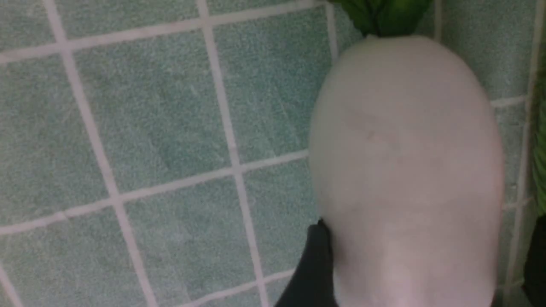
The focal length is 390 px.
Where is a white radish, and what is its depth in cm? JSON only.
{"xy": [405, 170], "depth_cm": 9.8}
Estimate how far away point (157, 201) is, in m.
0.13
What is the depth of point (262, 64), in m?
0.12
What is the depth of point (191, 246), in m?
0.14
